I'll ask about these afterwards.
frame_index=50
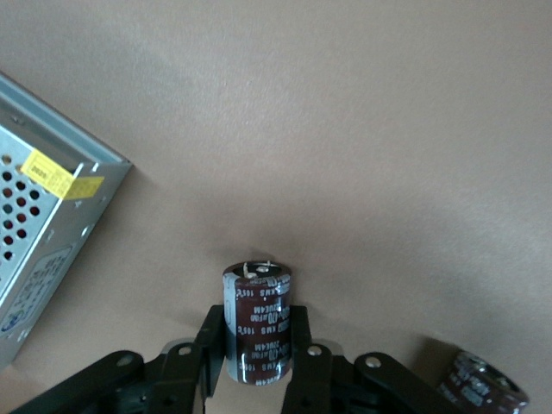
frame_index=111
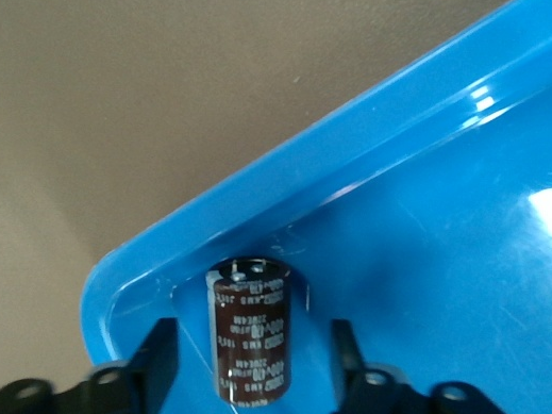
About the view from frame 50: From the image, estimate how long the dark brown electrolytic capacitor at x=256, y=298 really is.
Approximately 5.2 cm
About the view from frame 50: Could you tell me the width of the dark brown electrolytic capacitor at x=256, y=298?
Approximately 2.7 cm
